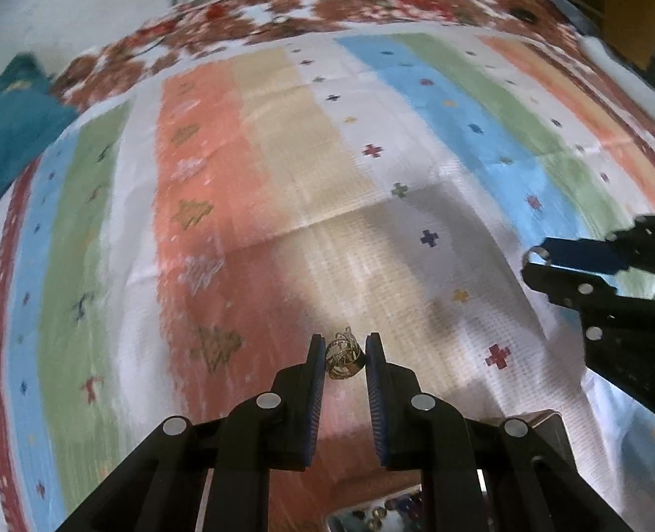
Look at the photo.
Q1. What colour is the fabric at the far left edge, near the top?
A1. It is teal.

Q2. Work out how far the striped cloth @ <290, 191> is from the point at <583, 313>. (in inches)
A2. 9.7 inches

Q3. Out of the point at <106, 218> and the point at <583, 313>, which is closer in?
A3. The point at <583, 313>

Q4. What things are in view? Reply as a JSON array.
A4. ["black gripper", "gold ring-like item", "striped cloth", "brown floral fabric", "teal fabric", "container of small shiny items", "second black gripper"]

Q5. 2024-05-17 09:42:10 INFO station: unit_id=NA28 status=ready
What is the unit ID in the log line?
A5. The unit ID is NA28.

Q6. Let me know the depth of the striped cloth @ <290, 191>. (in inches)
A6. 10.9 inches

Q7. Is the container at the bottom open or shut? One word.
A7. Open

